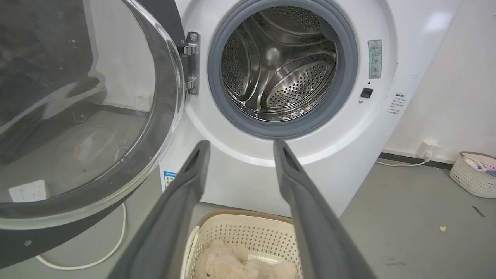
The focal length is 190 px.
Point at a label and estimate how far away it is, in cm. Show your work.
Location: (376, 43)
Endpoints: (374, 40), (376, 78)
Apparent span = √((376 − 374)² + (78 − 40)²) = 38 px
Real span ≈ 8.0 cm
Distance from the camera = focal length × real span / apparent span = 190 × 8.0 / 38 = 40.0 cm
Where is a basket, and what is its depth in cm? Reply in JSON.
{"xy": [257, 229], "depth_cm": 51.9}
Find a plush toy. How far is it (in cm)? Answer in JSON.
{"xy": [223, 262], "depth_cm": 41.0}
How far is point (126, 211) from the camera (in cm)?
62.0
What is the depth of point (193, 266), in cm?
41.9
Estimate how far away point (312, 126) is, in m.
0.491
